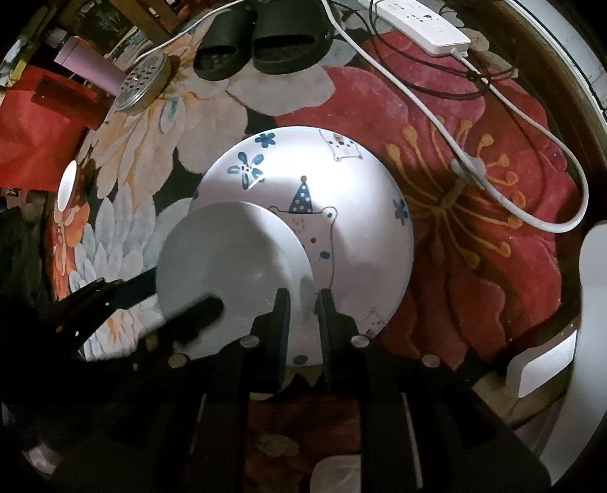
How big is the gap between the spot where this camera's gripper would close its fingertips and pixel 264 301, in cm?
2.6

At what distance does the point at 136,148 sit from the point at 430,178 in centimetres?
42.1

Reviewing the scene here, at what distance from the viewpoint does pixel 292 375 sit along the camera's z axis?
204mm

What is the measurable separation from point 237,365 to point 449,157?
255 mm

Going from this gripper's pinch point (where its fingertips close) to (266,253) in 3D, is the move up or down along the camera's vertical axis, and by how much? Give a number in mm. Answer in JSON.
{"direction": "up", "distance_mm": 29}

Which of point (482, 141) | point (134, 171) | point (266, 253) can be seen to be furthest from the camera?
point (134, 171)

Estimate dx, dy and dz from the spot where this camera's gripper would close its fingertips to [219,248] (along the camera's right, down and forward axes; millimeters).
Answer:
(-51, -32, 12)

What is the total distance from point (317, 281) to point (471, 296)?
0.516 feet

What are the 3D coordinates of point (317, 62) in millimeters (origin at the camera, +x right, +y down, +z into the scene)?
(23, -229, 235)

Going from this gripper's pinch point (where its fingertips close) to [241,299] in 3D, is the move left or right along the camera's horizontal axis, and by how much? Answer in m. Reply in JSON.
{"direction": "left", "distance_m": 0.038}

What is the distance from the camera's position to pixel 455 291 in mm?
186

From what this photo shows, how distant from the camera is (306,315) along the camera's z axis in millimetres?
131

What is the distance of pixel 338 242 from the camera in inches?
7.22

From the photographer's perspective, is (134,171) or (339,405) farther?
(134,171)

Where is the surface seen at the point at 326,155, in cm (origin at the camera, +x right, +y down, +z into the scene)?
(2.1, -6.8, 17.7)

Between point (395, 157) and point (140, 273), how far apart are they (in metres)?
0.35

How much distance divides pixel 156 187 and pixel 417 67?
38.6 cm

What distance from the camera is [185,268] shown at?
14.1 cm

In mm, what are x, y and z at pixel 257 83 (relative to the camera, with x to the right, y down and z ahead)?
(-56, -205, 251)

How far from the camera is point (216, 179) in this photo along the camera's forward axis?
19.1 cm

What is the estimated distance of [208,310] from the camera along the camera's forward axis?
11.5cm

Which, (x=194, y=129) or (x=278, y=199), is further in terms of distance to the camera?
(x=194, y=129)

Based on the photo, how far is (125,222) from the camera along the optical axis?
285mm

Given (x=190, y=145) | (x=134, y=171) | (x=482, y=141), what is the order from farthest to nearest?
(x=134, y=171), (x=190, y=145), (x=482, y=141)

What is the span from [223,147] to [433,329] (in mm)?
302

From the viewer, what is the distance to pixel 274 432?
0.21 metres
